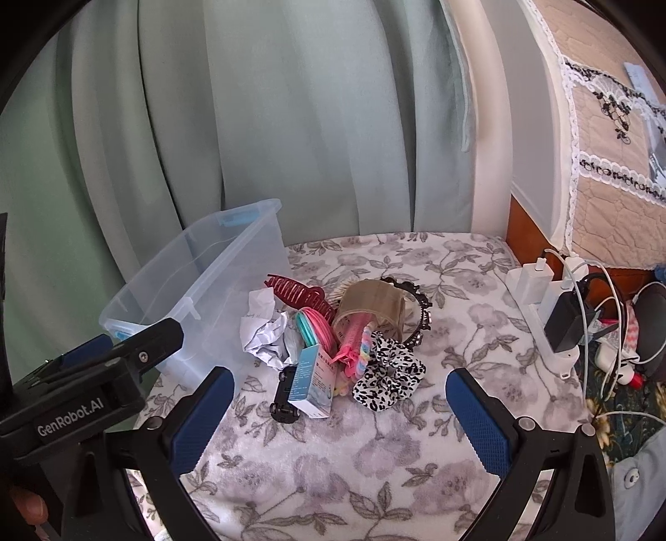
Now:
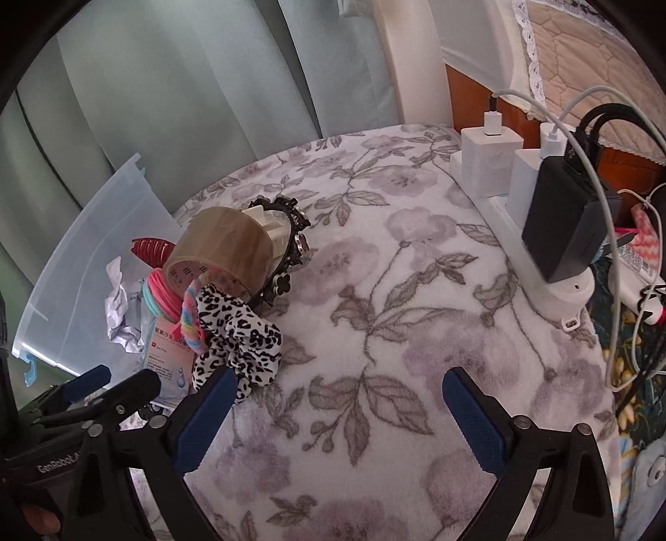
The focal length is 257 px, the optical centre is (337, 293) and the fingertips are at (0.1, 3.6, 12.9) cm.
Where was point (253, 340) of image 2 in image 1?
[409, 369]
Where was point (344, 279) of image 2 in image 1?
[446, 342]
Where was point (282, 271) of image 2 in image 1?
[419, 332]
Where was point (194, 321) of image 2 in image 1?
[370, 353]
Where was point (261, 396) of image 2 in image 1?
[398, 406]
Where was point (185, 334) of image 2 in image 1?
[361, 361]
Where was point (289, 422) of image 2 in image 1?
[419, 420]
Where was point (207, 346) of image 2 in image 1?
[366, 370]
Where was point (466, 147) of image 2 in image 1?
[524, 277]
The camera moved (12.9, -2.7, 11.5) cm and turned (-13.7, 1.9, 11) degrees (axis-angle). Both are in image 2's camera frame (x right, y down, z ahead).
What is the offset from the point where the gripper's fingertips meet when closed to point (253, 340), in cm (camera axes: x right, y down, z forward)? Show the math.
In image 1: (409, 369)
Lens distortion: too large to triangulate
Estimated depth ≈ 15.4 cm
Right of the camera ≈ -5.3 cm
Down from the camera ≈ 3.0 cm
Offset = (right, down, depth) - fingertips = (-5.3, 3.0, 15.4) - (0.1, 3.6, 12.9) = (-5.4, -0.6, 2.5) cm
Between the fingers? no
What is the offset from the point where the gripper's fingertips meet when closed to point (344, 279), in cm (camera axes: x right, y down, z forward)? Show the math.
In image 1: (446, 342)
Lens distortion: too large to triangulate
Estimated depth ≈ 19.9 cm
Right of the camera = (x - centre x) * depth / focal length = (344 - 337) * 19.9 / 257 = 0.5 cm
Down from the camera = (y - centre y) * depth / focal length = (279 - 293) * 19.9 / 257 = -1.1 cm
Offset = (right, down, depth) - fingertips = (0.5, -1.1, 19.9) - (0.1, 3.6, 12.9) = (0.4, -4.7, 7.0) cm
Between the fingers? no
